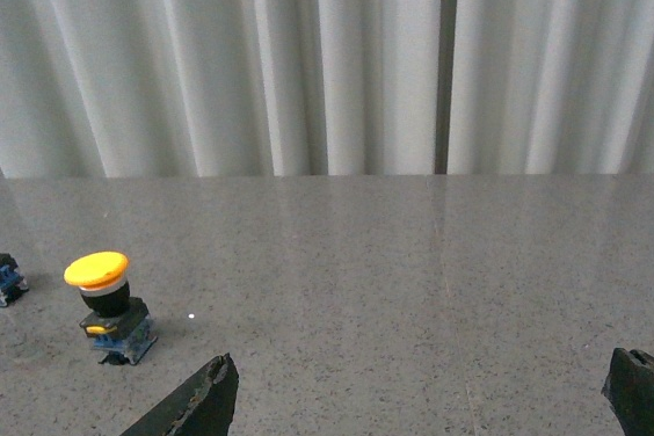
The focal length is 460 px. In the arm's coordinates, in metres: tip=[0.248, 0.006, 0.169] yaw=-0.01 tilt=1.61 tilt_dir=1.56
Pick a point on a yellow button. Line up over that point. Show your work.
Yellow button: at (106, 307)
Spot straight below the gripper: below the image
Gap right in the image ≈ -0.192 m
Gap up in the image ≈ 0.180 m
Image right, in the arm's axes = (cos(yaw), sin(yaw)) = (cos(-0.01), sin(-0.01)) = (1.000, -0.010)
Image up, in the arm's axes = (-sin(yaw), cos(yaw)) = (0.010, 1.000)
Move = gap right × image right + gap up × image up = -0.192 × (1.000, -0.010) + 0.180 × (0.010, 1.000) = (-0.190, 0.182) m
Goal = tip + move = (0.248, 0.006) + (-0.190, 0.182) = (0.058, 0.188) m
Length of the move = √((-0.190)² + 0.182²) = 0.263 m
Already lined up (within 0.02 m)? 0.263 ≥ 0.02, so no
